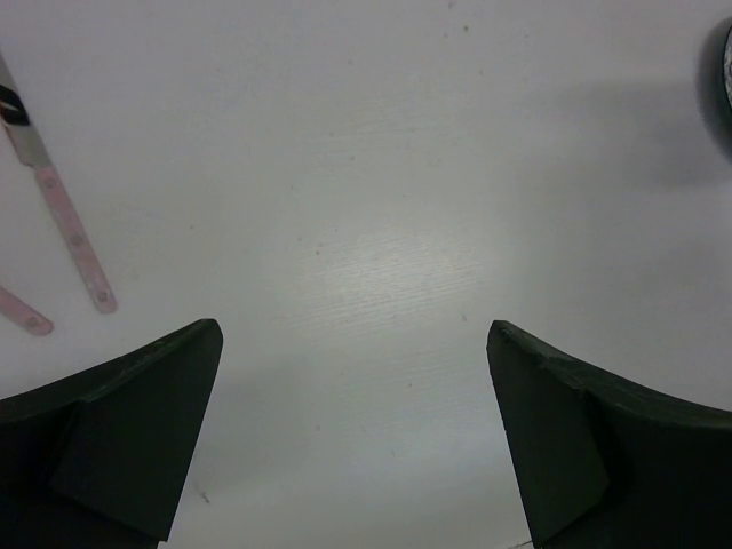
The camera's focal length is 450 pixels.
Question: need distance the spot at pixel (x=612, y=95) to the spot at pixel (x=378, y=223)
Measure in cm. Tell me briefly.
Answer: I'd say 30.5 centimeters.

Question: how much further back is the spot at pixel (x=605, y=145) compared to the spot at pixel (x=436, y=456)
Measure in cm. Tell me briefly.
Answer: 8.1 centimeters more distance.

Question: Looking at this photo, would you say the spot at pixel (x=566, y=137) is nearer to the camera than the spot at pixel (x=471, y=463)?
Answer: No

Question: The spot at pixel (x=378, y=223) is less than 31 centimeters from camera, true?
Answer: No

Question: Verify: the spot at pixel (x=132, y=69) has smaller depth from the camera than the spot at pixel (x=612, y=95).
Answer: Yes

